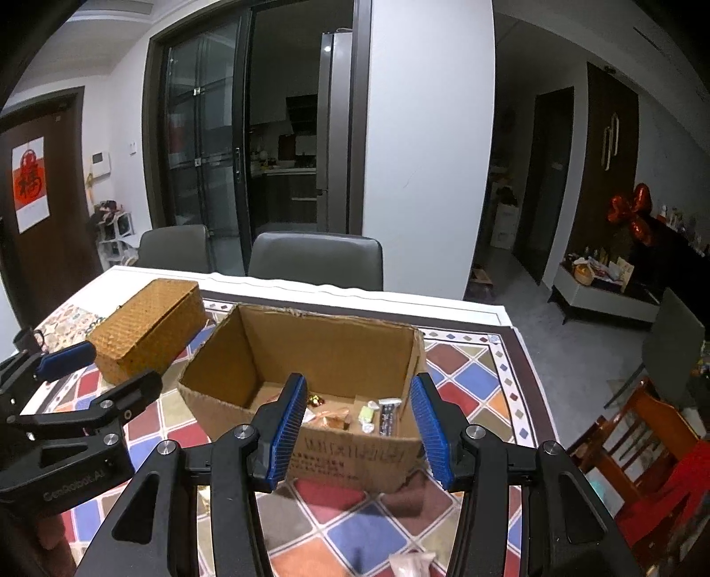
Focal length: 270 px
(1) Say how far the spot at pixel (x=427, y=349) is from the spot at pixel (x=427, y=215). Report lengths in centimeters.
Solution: 96
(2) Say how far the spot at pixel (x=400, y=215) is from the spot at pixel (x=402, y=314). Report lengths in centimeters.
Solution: 85
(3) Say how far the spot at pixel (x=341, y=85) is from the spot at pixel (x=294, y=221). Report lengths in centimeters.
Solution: 243
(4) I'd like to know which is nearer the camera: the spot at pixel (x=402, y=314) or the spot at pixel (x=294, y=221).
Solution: spot at pixel (x=402, y=314)
